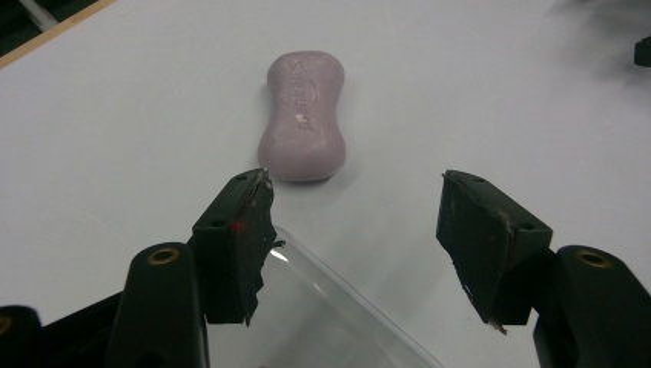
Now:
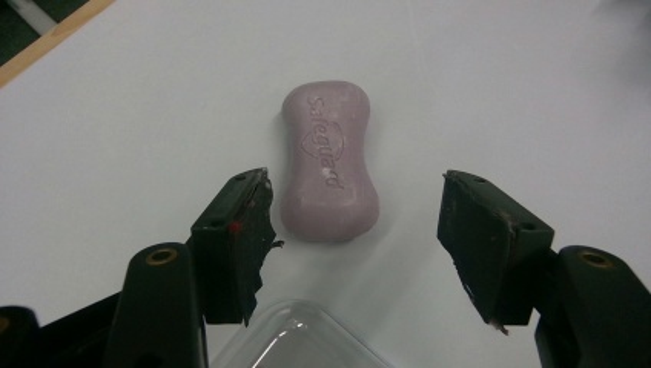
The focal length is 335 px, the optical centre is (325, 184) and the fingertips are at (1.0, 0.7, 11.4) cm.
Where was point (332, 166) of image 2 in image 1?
[305, 113]
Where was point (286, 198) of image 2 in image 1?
[263, 140]
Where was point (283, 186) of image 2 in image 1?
[262, 131]
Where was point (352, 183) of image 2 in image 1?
[321, 126]
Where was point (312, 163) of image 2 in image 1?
[288, 111]
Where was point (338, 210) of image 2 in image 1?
[308, 148]
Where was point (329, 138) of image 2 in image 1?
[304, 92]
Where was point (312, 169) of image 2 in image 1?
[287, 115]
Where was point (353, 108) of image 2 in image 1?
[328, 70]
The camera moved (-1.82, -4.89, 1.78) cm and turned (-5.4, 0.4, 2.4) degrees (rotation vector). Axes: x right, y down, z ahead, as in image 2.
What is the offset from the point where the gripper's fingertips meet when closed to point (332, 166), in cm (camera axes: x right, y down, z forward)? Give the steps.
Match in image 1: (305, 113)
Lens distortion: small
Corrected for the turn = (305, 113) rotated by (5.4, -0.4, -2.4) degrees = (298, 80)
Shift in y = 80 - 166 = -86 px
Pixels from centre = 80 - 184 = -104 px
Depth = (focal length * move down - pixels from centre * move ahead) / shift = (335 * (-4.89) - (-104) * 1.78) / (-86) = (-1638.15 - (-185.12)) / (-86) = -1453.03 / (-86) = 16.9 cm
Right of the camera = (x - centre x) * depth / focal length = (332 - 325) * 16.9 / 335 = 0.4 cm
Down from the camera = (y - centre y) * depth / focal length = (166 - 184) * 16.9 / 335 = -0.9 cm
From the fingertips = (right, down, depth) - fingertips = (0.4, -0.9, 16.9) - (1.0, 0.7, 11.4) = (-0.6, -1.6, 5.5) cm
Would closing now pinch that exact spot? no
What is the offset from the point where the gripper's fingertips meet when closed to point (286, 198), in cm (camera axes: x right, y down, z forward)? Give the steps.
Match in image 1: (263, 140)
Lens distortion: small
Corrected for the turn = (263, 140) rotated by (5.4, -0.4, -2.4) degrees = (257, 110)
Shift in y = 110 - 198 = -88 px
Pixels from centre = 110 - 184 = -74 px
Depth = (focal length * move down - pixels from centre * move ahead) / shift = (335 * (-4.89) - (-74) * 1.78) / (-88) = (-1638.15 - (-131.72)) / (-88) = -1506.43 / (-88) = 17.1 cm
Right of the camera = (x - centre x) * depth / focal length = (286 - 325) * 17.1 / 335 = -2.0 cm
Down from the camera = (y - centre y) * depth / focal length = (198 - 184) * 17.1 / 335 = 0.7 cm
From the fingertips = (right, down, depth) - fingertips = (-2.0, 0.7, 17.1) - (1.0, 0.7, 11.4) = (-3.0, 0.0, 5.7) cm
Would closing now pinch that exact spot? no
